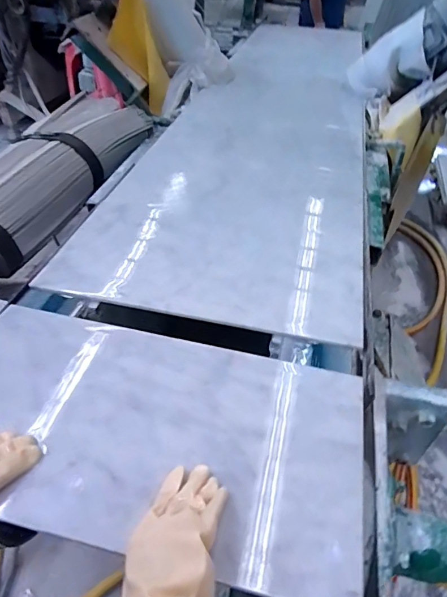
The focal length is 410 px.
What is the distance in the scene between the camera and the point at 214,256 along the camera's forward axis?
80.7cm

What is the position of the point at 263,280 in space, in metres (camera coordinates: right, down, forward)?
(0.077, -0.035, 0.774)

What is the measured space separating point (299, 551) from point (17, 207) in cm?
98.6

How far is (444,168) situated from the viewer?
2.109 metres

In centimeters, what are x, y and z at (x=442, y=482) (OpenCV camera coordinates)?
(68.0, 56.8, 123.9)

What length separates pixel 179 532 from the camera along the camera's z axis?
0.408 metres

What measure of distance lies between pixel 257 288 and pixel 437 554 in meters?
0.481

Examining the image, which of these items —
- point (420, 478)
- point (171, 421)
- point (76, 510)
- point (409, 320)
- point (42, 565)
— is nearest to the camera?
point (76, 510)

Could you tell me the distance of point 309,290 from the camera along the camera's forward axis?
2.451 ft

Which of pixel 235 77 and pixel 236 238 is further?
pixel 235 77

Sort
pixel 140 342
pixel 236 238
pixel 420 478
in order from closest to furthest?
pixel 140 342 < pixel 236 238 < pixel 420 478

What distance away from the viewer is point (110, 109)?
1.286 m

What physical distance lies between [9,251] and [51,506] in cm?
75.5

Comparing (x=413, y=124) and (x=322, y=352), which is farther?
(x=413, y=124)

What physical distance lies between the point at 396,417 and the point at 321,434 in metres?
0.206

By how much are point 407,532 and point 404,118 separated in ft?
3.877

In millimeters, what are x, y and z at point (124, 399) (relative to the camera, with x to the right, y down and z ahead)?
(-143, 146, 599)

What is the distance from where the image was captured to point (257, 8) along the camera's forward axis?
2081 mm

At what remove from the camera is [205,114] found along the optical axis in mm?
1260

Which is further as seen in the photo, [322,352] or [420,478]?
[420,478]

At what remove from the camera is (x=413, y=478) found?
48.98 inches

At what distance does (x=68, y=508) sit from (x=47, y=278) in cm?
42.1

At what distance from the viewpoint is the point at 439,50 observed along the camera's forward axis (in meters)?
1.232
